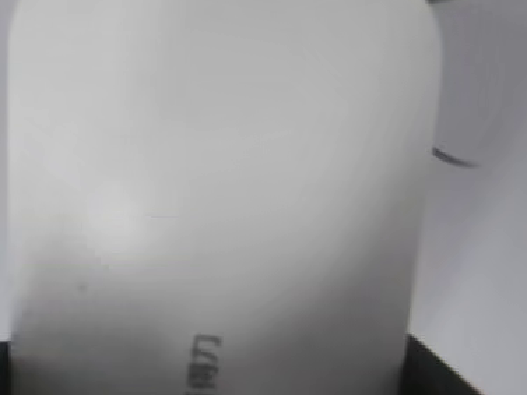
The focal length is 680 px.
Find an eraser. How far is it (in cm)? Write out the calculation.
Position in the image: (215, 208)
Edges: (13, 269), (413, 273)
Size in pixels = √((413 - 13)² + (273 - 269)²) = 400 px
Physical size ≈ 6.3 cm
Distance = focal length × physical size / size in pixels = 680 × 6.3 / 400 = 10.7 cm
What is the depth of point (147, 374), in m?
0.111
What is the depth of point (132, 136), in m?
0.105
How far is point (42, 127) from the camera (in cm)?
10.5
